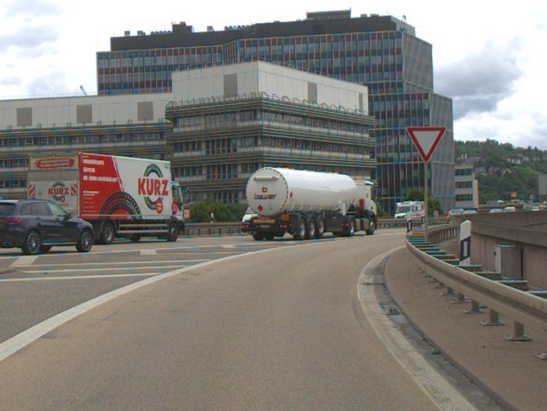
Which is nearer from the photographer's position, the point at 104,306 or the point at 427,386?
the point at 427,386

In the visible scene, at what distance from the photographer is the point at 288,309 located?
50.5ft

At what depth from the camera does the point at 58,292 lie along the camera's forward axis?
17467 mm

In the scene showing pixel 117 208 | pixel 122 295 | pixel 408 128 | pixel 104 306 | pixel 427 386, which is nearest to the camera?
pixel 427 386

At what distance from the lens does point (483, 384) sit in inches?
363

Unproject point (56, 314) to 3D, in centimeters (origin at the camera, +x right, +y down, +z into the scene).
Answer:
(-303, 145, 1408)

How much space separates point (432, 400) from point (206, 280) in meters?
12.4

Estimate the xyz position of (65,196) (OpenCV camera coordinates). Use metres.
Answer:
(-8.00, -0.31, 38.58)

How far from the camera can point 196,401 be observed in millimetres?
8048

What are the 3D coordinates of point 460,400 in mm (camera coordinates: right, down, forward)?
(1506, 1505, 8402)

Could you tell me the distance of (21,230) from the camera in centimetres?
3001

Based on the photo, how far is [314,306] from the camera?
16.0m

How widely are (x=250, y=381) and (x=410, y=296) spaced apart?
818 cm

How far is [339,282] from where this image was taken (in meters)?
21.0

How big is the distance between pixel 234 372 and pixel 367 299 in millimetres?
7866

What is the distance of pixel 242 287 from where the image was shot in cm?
1932

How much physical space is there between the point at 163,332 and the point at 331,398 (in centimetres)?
426

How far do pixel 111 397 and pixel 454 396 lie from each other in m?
2.84

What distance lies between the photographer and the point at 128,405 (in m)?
7.83

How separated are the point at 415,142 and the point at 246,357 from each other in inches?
487

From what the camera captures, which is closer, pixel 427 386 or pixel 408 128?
pixel 427 386

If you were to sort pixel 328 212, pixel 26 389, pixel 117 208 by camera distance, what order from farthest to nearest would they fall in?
1. pixel 328 212
2. pixel 117 208
3. pixel 26 389

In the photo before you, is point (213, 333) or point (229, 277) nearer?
point (213, 333)
